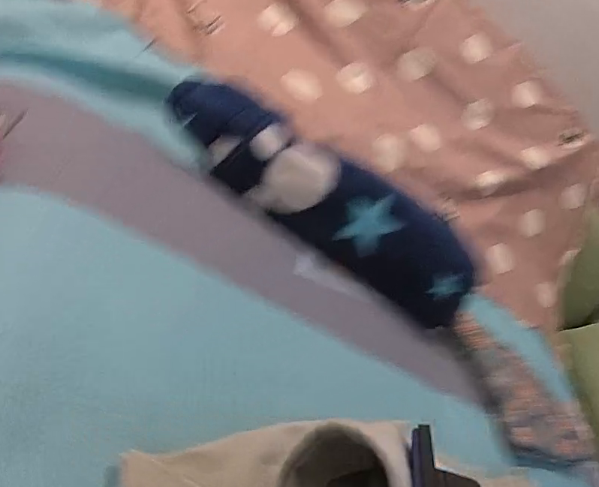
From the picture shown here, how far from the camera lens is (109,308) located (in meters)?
0.227

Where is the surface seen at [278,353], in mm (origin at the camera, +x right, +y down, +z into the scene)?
(-14, 68, 283)

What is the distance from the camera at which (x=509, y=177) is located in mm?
1037

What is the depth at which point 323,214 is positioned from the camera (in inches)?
16.80

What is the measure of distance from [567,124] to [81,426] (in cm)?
134.5

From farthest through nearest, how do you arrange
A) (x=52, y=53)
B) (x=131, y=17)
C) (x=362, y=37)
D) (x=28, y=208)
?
(x=362, y=37)
(x=131, y=17)
(x=52, y=53)
(x=28, y=208)

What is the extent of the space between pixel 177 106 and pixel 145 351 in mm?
281

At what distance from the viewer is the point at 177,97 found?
1.402ft

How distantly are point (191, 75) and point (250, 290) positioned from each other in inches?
14.27

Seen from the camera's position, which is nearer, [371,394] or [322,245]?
[371,394]

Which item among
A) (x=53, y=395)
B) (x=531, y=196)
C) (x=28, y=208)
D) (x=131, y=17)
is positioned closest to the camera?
(x=53, y=395)

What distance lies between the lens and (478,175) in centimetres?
99.9

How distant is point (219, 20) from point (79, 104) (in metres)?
0.429

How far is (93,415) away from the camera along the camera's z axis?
17.9cm

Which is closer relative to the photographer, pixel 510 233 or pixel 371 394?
pixel 371 394

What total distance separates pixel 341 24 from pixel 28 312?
0.893 meters

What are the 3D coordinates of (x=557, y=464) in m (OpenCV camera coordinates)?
(0.296, 0.256, 0.433)

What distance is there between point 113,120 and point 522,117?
102.6 cm

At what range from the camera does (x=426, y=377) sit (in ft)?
1.241

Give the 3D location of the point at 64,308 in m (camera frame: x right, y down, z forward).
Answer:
(-0.120, 0.027, 0.210)

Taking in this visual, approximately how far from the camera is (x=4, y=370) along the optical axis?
0.553 feet

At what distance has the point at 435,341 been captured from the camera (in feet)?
1.466

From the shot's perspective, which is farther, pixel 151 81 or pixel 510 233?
pixel 510 233
